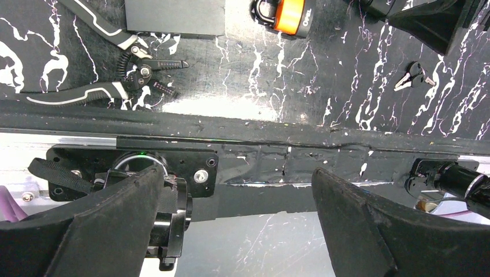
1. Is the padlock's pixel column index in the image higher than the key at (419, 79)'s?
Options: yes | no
no
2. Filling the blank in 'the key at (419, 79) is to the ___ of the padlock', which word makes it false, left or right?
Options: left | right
left
